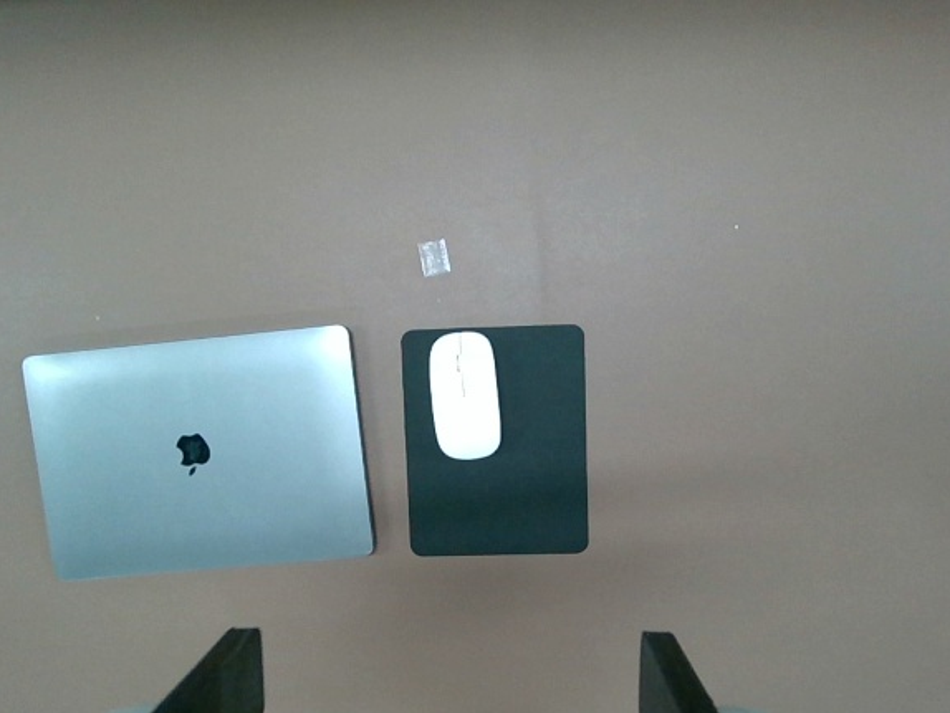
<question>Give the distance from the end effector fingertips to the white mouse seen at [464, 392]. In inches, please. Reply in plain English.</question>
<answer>The gap from the gripper tips to the white mouse seen at [464, 392] is around 16.0 inches.</answer>
